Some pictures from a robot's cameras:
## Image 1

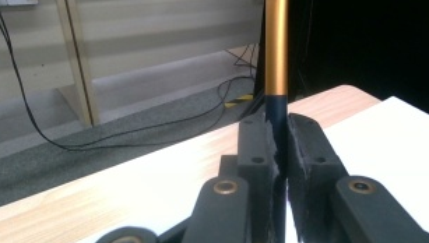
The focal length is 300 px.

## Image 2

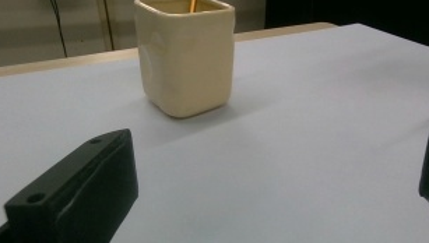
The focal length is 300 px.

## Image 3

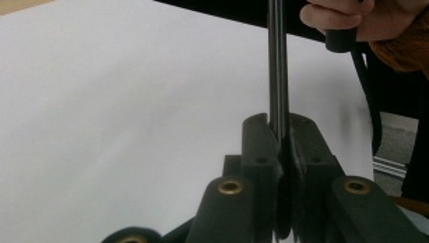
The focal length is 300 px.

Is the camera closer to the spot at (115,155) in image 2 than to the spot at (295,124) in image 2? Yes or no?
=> yes
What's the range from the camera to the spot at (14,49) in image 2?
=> approx. 130cm
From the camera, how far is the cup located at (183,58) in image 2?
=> approx. 29cm
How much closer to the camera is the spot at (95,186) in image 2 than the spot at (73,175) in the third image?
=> 16cm
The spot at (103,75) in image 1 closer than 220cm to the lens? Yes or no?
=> yes
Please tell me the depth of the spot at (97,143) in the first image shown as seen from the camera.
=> approx. 142cm
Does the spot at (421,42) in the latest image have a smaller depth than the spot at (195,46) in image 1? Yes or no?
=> yes
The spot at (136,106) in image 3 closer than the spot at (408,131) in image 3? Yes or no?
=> yes
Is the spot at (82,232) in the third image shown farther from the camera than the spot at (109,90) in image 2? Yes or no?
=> no
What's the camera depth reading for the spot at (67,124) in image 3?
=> approx. 28cm
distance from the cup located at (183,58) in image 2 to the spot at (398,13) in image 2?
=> approx. 111cm
